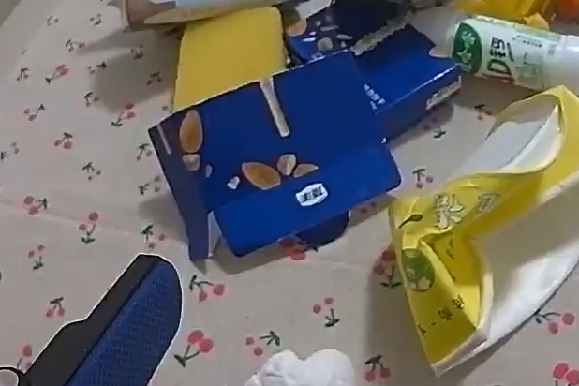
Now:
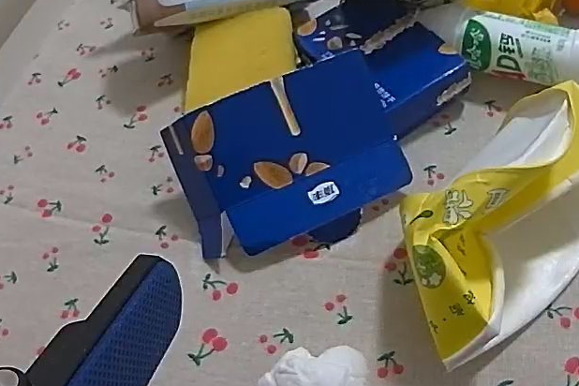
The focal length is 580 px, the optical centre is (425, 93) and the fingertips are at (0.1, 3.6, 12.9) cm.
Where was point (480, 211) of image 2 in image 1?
[471, 215]
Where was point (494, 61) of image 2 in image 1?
[484, 64]
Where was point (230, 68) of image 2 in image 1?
[219, 67]
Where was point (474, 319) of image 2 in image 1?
[463, 323]
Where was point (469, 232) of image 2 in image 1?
[459, 237]
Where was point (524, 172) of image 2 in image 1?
[515, 177]
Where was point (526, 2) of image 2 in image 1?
[517, 6]
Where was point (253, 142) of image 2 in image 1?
[241, 143]
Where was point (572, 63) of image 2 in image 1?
[563, 68]
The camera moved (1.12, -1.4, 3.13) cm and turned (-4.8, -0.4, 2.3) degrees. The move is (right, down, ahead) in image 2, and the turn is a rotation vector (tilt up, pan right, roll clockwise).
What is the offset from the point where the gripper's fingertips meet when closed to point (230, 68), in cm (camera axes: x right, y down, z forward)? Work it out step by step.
In image 1: (219, 67)
Lens distortion: too large to triangulate
Depth ≈ 29.0 cm
Right of the camera ≈ -10.2 cm
Down from the camera ≈ -1.3 cm
Offset = (right, down, depth) − fingertips = (-10.2, -1.3, 29.0) − (0.1, 3.6, 12.9) = (-10.3, -4.9, 16.1) cm
Would the fingertips close on that exact spot? no
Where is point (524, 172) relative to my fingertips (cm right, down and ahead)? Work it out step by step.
In image 1: (515, 177)
Lens distortion: small
With the camera's turn undone = (515, 177) rotated by (4.8, 0.4, -2.3) degrees = (521, 124)
Shift in y = 124 − 172 = -48 px
Pixels from centre = 124 − 93 = 31 px
Depth = (focal length × move down − pixels from centre × move ahead) ÷ shift = (580 × (-1.4) − 31 × 3.13) ÷ (-48) = (-812 − 97.03) ÷ (-48) = -909.03 ÷ (-48) = 18.9 cm
Right of the camera = (x − centre x) × depth ÷ focal length = (524 − 425) × 18.9 ÷ 580 = 3.2 cm
Down from the camera = (y − centre y) × depth ÷ focal length = (172 − 93) × 18.9 ÷ 580 = 2.6 cm
Offset = (right, down, depth) − fingertips = (3.2, 2.6, 18.9) − (0.1, 3.6, 12.9) = (3.1, -1.0, 6.0) cm
Would the fingertips close on that exact spot? no
